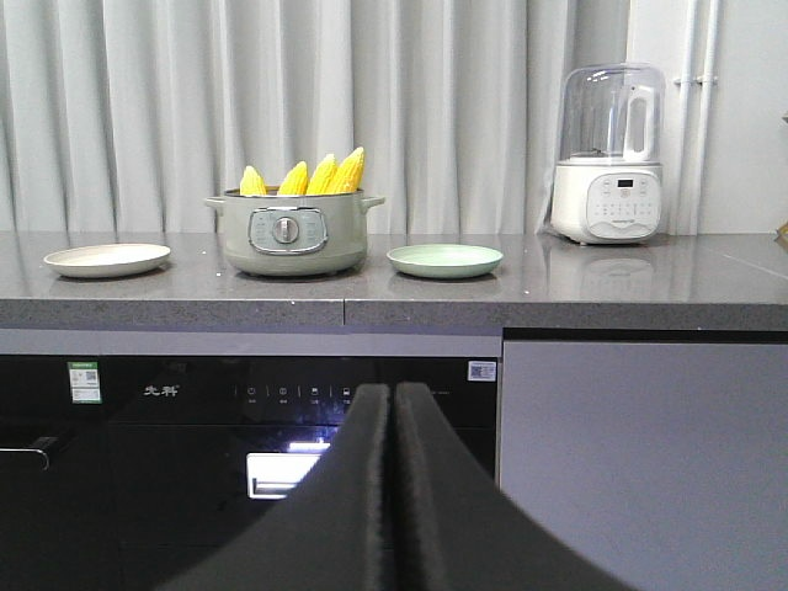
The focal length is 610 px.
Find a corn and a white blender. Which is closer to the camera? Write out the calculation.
Corn: at (324, 175), depth ≈ 111.6 cm
White blender: at (606, 161), depth ≈ 127.2 cm
Comparison: 111.6 < 127.2
Closer: corn
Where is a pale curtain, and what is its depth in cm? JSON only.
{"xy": [124, 111], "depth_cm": 147.3}
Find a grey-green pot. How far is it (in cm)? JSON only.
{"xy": [293, 235], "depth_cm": 94.2}
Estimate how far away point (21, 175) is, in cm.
152.0
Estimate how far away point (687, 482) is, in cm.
92.2
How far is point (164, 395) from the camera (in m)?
0.930
